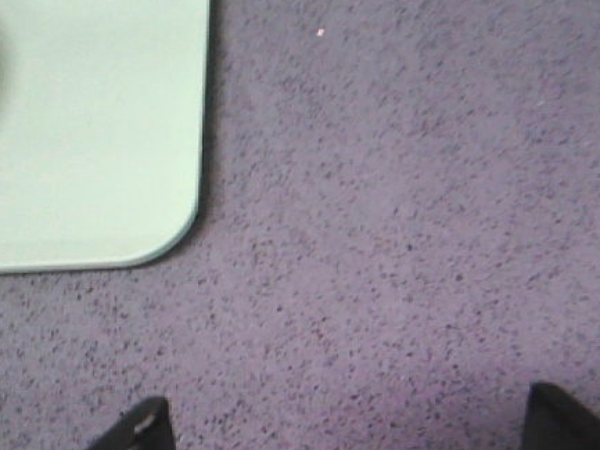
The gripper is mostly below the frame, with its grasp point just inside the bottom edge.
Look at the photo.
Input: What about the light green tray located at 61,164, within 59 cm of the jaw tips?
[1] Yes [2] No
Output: [1]
